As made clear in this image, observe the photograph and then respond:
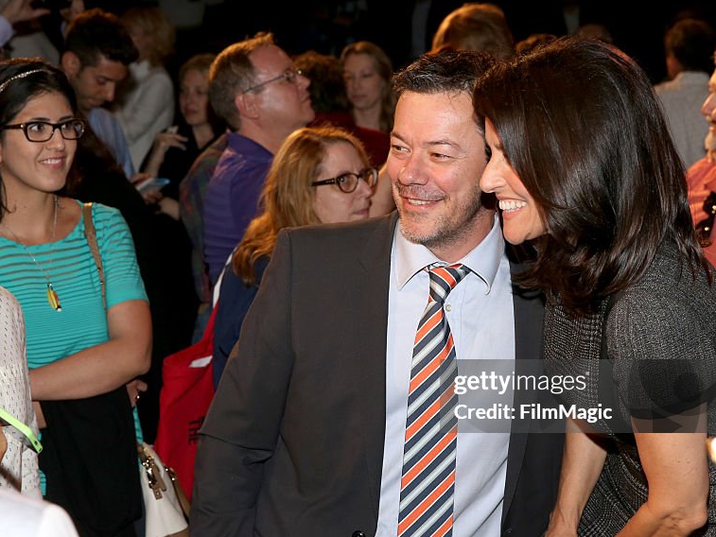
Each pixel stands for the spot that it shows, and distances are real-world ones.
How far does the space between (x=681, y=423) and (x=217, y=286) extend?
206 centimetres

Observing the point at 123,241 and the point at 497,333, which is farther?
the point at 123,241

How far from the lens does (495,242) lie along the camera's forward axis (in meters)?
2.46

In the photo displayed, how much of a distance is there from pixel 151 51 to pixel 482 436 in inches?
222

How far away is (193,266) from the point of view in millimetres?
5474

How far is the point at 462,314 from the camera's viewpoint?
2.37m

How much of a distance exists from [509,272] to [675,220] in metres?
0.56

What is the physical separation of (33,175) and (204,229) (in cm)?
177

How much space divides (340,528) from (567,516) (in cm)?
51

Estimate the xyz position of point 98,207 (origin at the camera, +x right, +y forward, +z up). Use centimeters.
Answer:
(-80, 300, 19)

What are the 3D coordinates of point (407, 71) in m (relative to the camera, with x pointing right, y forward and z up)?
(0.12, 2.42, 0.49)

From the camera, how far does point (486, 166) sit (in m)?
2.21

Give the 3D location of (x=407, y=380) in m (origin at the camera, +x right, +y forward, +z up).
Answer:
(0.11, 2.28, -0.26)

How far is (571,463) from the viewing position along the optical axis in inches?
88.5

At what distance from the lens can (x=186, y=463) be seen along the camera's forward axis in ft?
10.5

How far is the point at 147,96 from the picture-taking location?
707cm

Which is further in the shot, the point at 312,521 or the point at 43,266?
the point at 43,266

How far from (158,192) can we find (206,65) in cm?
127

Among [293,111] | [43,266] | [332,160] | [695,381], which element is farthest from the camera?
[293,111]

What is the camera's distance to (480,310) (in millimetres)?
2386

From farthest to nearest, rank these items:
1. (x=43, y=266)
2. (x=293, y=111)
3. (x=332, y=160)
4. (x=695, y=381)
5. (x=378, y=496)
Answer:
1. (x=293, y=111)
2. (x=332, y=160)
3. (x=43, y=266)
4. (x=378, y=496)
5. (x=695, y=381)

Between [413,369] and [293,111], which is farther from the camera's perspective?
[293,111]

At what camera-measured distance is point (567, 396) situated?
2.16 m
